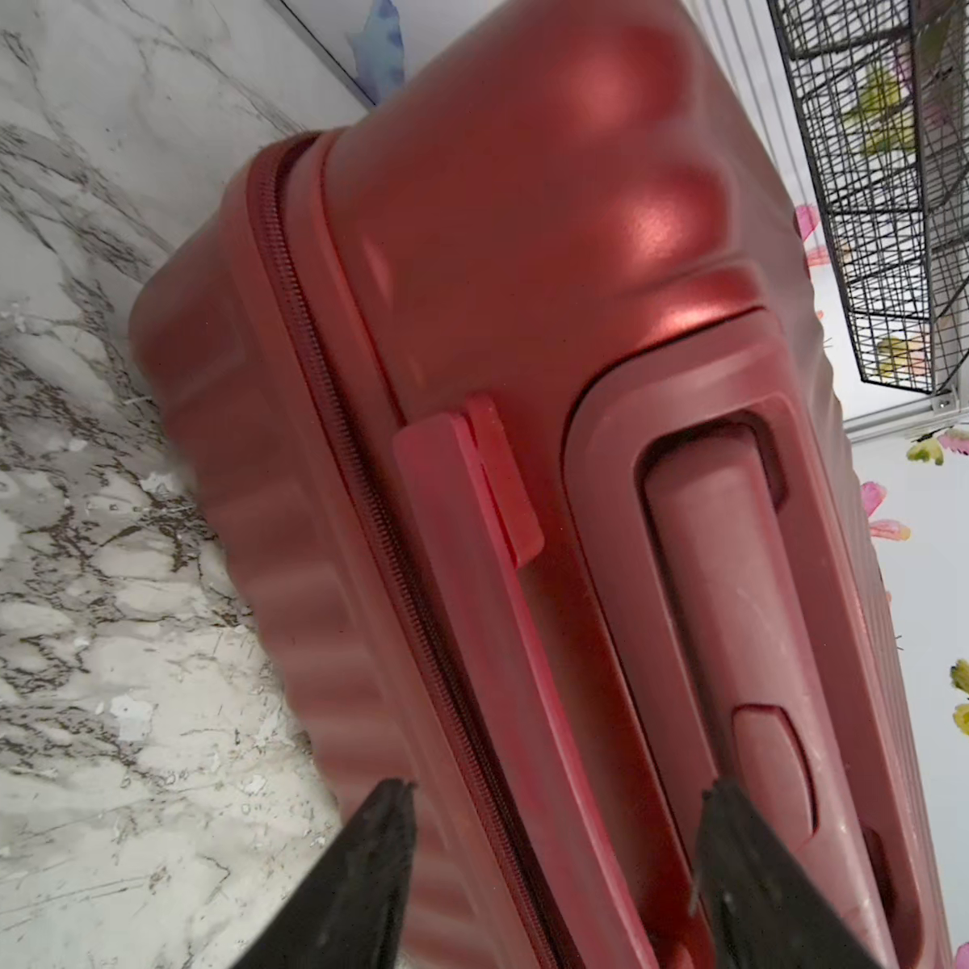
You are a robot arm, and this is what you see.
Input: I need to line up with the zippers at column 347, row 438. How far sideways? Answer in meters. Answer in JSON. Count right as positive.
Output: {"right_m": -0.055}
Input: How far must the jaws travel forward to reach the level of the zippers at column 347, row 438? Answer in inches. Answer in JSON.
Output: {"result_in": 3.0}
